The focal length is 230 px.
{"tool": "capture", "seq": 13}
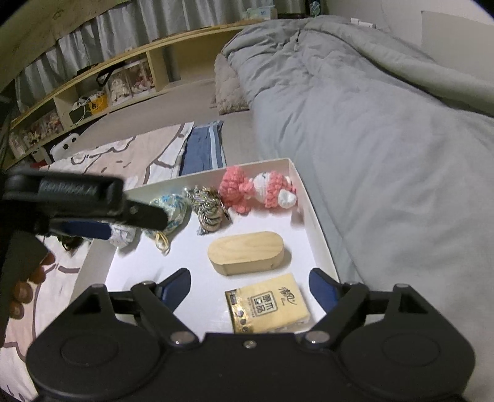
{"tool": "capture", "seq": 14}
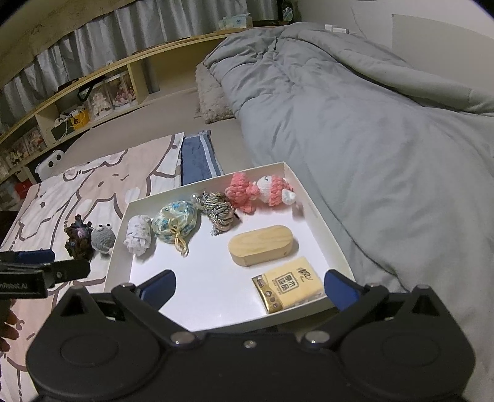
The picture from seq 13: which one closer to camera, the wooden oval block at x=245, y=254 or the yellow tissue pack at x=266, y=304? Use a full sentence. From the camera's viewpoint, the closer of the wooden oval block at x=245, y=254 and the yellow tissue pack at x=266, y=304 is the yellow tissue pack.
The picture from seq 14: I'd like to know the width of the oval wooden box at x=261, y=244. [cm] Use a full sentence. The breadth of the oval wooden box at x=261, y=244 is about 4.8 centimetres.
